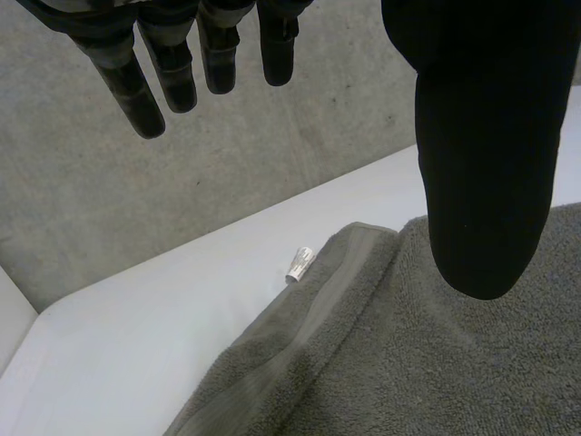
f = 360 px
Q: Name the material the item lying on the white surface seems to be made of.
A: Grey terry cloth
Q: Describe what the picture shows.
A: A black robotic hand hovers over a grey towel-like cloth with a small white tag, lying on a white surface beside a plain grey area.
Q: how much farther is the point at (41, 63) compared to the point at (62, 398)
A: 5.4 in farther.
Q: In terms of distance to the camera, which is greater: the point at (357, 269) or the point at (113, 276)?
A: I think the point at (113, 276).
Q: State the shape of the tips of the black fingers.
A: Rounded
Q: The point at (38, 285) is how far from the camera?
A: 25.1 in from the camera.
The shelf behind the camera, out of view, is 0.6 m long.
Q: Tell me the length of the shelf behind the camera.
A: The shelf behind the camera is 0.6 m long.
